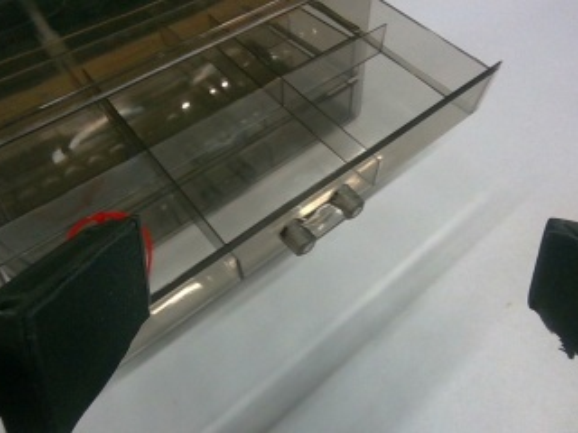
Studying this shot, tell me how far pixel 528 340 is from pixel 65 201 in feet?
0.778

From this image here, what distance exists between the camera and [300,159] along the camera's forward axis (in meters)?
0.274

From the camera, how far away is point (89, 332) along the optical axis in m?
0.069

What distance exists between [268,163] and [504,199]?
0.155 m

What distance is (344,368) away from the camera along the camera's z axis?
7.70 inches

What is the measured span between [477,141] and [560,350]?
0.148 metres

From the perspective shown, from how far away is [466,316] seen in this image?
0.206m

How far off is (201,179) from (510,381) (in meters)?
0.194

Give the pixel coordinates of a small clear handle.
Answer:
(324, 219)

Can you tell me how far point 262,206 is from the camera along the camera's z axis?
253 millimetres

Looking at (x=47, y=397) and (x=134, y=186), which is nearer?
(x=47, y=397)

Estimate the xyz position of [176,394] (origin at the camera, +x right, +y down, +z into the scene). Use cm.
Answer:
(-5.5, 8.7, 19.4)

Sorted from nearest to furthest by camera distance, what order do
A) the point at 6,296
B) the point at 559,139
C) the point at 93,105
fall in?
the point at 6,296
the point at 93,105
the point at 559,139

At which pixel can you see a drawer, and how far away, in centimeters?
(280, 154), 26.2 centimeters

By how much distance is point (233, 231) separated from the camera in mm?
244

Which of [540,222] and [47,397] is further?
[540,222]

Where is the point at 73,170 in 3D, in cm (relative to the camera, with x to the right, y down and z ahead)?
(-9.6, -2.0, 17.7)

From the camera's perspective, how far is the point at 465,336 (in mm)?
201

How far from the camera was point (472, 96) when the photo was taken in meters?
0.180
